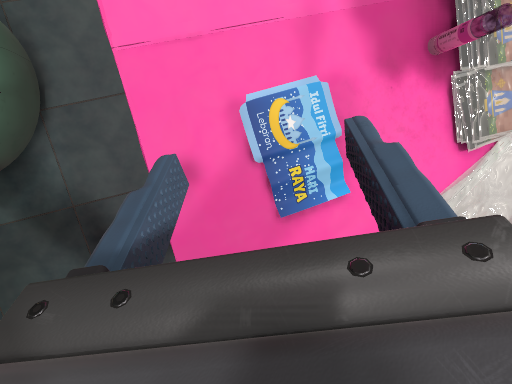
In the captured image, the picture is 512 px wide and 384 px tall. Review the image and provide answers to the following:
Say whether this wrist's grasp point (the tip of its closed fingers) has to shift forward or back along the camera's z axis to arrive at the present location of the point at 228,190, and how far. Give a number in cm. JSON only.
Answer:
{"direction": "forward", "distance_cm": 16.9}

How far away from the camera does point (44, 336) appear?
62 mm

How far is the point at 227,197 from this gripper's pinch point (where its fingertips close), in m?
0.174

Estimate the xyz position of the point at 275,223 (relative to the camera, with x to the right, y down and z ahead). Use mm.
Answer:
(21, 35, 335)

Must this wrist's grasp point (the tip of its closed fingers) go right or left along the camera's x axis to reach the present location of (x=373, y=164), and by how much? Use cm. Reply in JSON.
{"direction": "right", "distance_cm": 3.9}

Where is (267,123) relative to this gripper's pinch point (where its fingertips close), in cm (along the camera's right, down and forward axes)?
(1.0, -5.3, 16.6)

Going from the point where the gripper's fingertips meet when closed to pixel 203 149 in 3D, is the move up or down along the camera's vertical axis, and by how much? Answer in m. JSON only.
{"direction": "up", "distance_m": 0.024}

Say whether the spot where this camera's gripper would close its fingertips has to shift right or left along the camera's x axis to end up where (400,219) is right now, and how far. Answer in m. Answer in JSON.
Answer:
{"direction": "right", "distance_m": 0.037}

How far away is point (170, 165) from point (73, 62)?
982mm

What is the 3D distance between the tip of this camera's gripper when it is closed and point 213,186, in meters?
0.172

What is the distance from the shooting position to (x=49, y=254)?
0.959 m

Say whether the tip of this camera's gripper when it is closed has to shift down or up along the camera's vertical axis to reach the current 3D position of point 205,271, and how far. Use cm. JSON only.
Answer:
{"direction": "down", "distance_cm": 3.6}

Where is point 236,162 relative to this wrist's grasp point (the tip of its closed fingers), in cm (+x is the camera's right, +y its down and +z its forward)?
(-2.3, -1.2, 16.6)

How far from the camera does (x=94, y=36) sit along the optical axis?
904 millimetres

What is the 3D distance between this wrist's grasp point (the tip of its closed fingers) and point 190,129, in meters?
0.173

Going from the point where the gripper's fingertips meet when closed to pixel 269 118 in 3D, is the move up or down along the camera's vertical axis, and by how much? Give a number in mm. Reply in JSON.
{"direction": "up", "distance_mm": 58}

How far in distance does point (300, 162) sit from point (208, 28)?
16.1 centimetres

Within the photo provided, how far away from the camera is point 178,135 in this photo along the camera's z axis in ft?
0.993

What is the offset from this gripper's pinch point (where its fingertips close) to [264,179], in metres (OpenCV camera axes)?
(0.007, 0.006, 0.175)

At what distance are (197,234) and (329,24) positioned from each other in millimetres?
260
